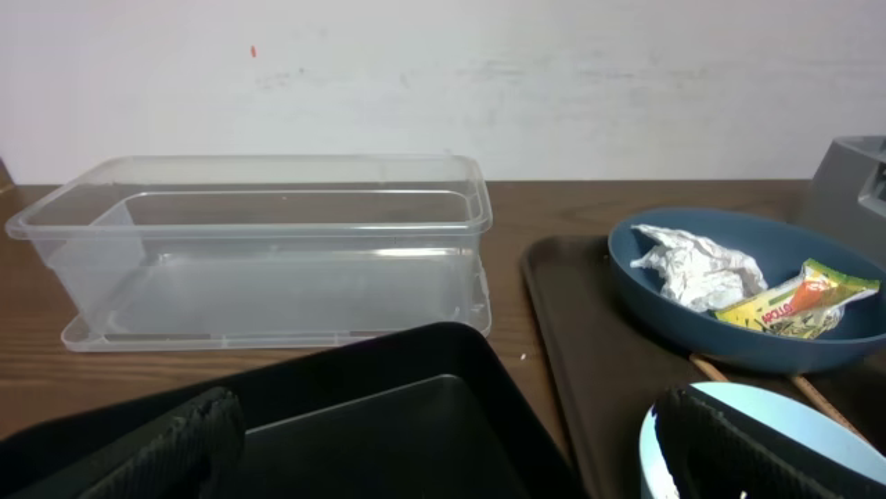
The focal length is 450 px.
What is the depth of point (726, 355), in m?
0.297
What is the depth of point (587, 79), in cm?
55.0
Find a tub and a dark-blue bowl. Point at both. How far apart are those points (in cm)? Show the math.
Tub: at (262, 250), depth ≈ 30.0 cm
Dark-blue bowl: at (720, 333), depth ≈ 28.7 cm
Gap in the image plane ≈ 30.4 cm
Depth gap = 30.0 - 28.7 = 1.3 cm
Total distance = √(gap in the image plane² + depth gap²) = √(30.4² + 1.3²) = 30.4 cm
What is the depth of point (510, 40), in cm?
52.5
